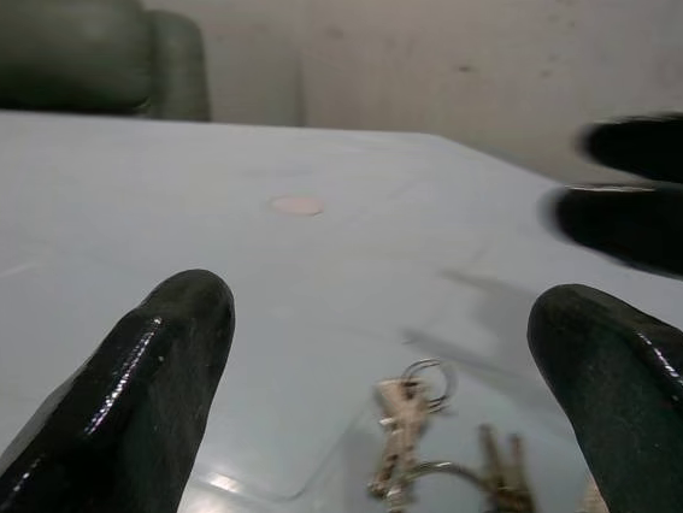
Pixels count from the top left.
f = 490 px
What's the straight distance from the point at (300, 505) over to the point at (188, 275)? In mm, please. 103
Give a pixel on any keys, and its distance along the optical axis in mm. (440, 460), 183 mm
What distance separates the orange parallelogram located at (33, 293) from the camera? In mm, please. Not in the image
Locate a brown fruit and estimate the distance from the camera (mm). Not in view
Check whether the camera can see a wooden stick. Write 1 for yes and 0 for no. 0
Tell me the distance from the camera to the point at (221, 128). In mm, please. 722
